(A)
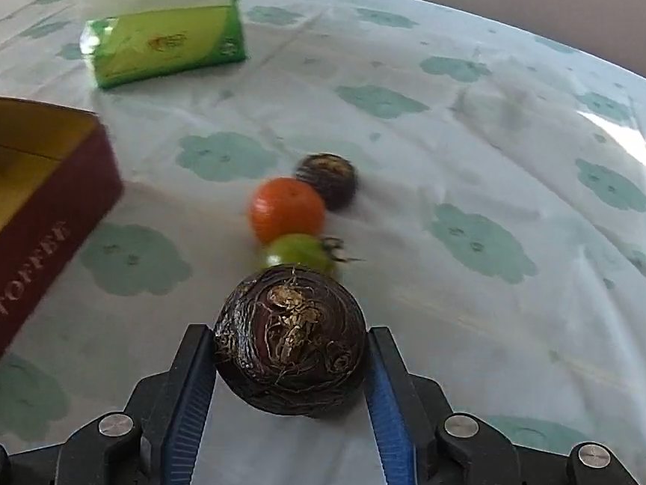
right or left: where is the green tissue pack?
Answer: left
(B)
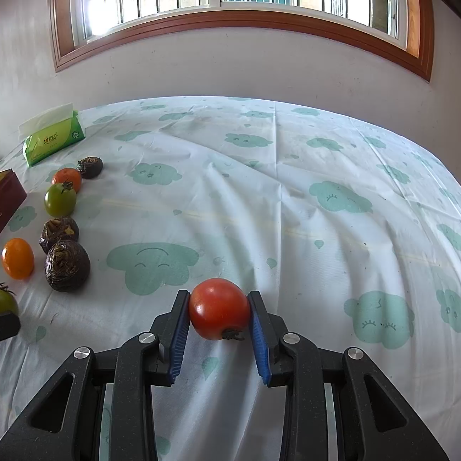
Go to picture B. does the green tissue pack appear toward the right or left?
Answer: left
